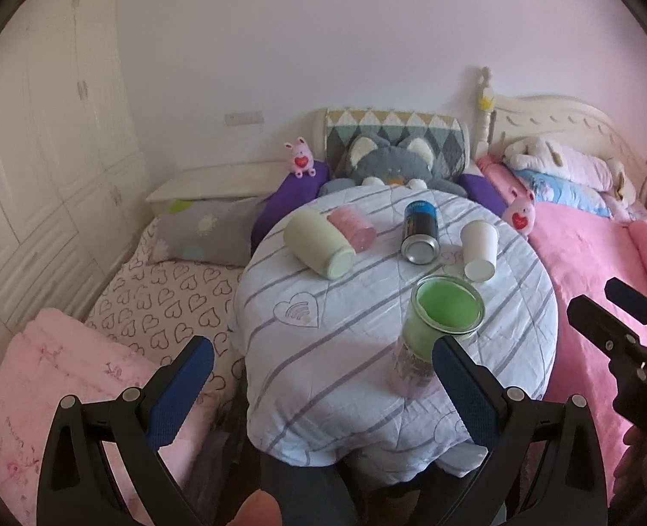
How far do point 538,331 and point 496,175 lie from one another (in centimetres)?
101.7

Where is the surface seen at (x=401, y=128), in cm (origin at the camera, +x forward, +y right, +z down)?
(105.9, 35.4, -61.2)

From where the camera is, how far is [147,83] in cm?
118.4

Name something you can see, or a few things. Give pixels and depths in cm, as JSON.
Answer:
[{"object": "pink cup", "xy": [353, 227], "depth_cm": 42.9}, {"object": "white paper cup", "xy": [479, 250], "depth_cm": 36.0}, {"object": "pale green cup", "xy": [321, 248], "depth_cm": 38.5}, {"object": "blue-black can", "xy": [420, 233], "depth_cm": 39.2}, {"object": "round table", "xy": [353, 353], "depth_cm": 31.1}, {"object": "heart-print mattress", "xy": [164, 288], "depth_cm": 102.1}]

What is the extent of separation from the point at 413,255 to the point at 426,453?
0.978 feet

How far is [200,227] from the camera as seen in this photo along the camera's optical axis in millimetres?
1111

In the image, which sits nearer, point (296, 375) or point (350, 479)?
point (296, 375)

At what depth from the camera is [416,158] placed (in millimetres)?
996

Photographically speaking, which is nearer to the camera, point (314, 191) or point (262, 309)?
point (262, 309)

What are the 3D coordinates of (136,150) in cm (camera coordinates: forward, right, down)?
(149.2, -140.3, -84.7)

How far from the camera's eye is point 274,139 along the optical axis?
1397mm

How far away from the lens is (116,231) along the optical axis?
4.719ft

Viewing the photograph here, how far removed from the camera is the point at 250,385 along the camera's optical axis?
35.1cm

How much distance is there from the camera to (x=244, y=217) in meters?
1.091

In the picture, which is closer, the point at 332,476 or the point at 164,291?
the point at 332,476

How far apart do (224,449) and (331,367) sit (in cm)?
52.9

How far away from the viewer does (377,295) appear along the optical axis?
0.378m

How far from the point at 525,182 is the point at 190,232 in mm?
1559
